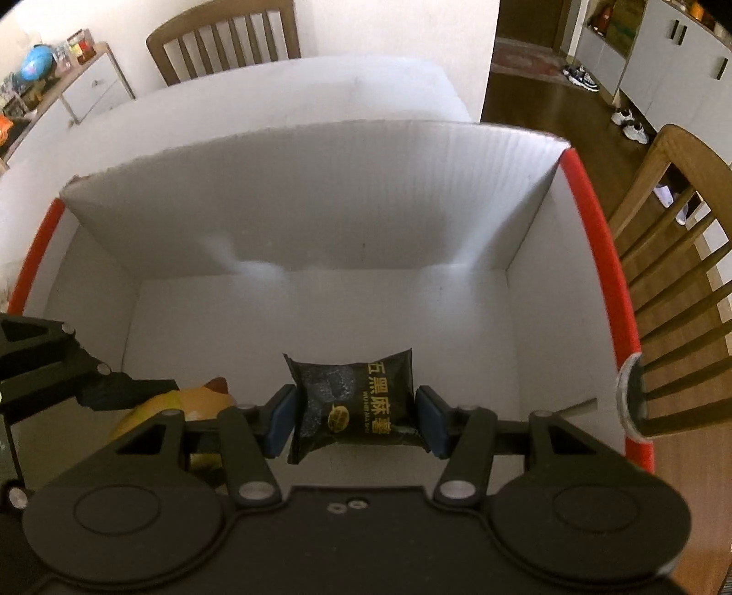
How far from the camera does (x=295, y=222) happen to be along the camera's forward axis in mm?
174

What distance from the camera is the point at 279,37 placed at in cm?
76.4

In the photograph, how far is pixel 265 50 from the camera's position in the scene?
2.641 feet

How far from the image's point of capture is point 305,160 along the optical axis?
136 millimetres

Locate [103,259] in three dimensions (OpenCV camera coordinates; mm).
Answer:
(-175, -37, 182)

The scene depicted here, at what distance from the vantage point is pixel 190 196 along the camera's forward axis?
0.152 metres

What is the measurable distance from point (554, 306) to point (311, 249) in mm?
136

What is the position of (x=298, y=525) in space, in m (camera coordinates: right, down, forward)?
(-0.010, 0.034, 0.047)

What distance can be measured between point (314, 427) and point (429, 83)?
0.370m

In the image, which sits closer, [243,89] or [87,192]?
[87,192]

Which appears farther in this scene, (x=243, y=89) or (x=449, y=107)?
(x=243, y=89)

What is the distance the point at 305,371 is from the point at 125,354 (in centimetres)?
16.2

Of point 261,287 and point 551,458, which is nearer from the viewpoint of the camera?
point 551,458

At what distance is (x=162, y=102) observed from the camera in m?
0.360

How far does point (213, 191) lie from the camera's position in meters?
0.151

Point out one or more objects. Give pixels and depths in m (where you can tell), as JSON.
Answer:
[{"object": "toy", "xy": [182, 403]}, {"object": "box", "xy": [320, 206], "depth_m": 0.162}, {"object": "black snack packet", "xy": [352, 403], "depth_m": 0.135}, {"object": "white table", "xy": [274, 87], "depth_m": 0.332}]

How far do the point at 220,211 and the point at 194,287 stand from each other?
0.263 ft

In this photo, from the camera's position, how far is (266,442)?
9.3 centimetres
